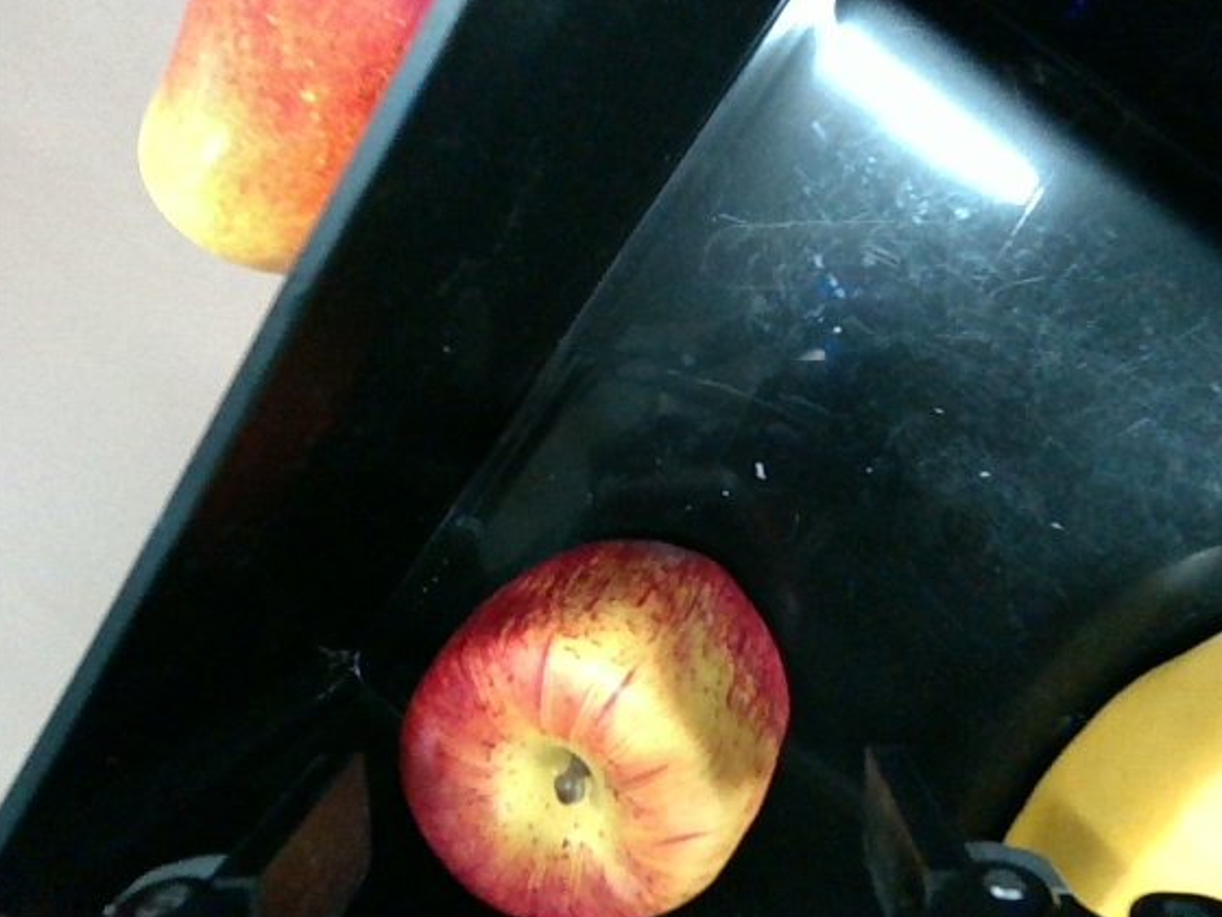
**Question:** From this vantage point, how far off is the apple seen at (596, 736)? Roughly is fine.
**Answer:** 0.14 m

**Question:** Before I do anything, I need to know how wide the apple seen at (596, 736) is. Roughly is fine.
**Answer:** 0.08 m

